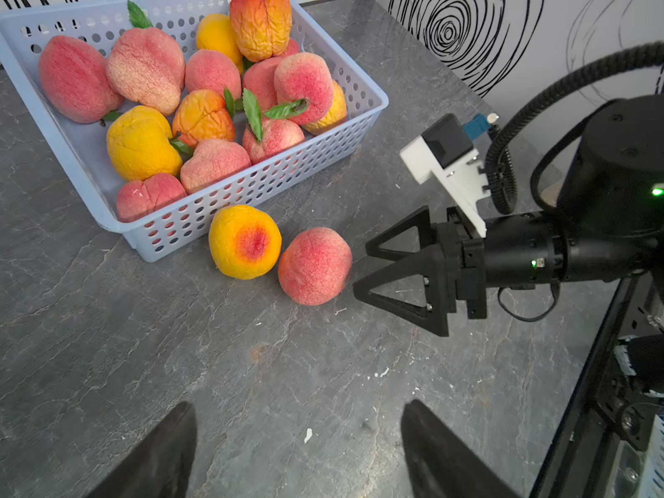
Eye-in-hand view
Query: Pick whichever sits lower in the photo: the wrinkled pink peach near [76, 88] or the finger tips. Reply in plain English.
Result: The finger tips are lower in the photo.
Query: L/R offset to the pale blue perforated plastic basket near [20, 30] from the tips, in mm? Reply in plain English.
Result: Seen from the wrist camera, the pale blue perforated plastic basket near [20, 30] is offset from the fingertips by 271 millimeters left.
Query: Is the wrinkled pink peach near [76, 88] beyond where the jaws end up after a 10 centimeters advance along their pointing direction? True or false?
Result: True
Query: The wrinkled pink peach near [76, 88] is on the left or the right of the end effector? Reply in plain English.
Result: Relative to the end effector, the wrinkled pink peach near [76, 88] falls on the left.
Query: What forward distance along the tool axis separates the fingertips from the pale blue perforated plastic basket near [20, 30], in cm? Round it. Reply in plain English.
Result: Only counting the approach direction, the pale blue perforated plastic basket near [20, 30] is forward of the fingertip plane by 28 centimeters.
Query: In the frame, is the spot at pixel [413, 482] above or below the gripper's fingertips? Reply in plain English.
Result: The spot at pixel [413, 482] appears below the gripper's fingertips in the frame.
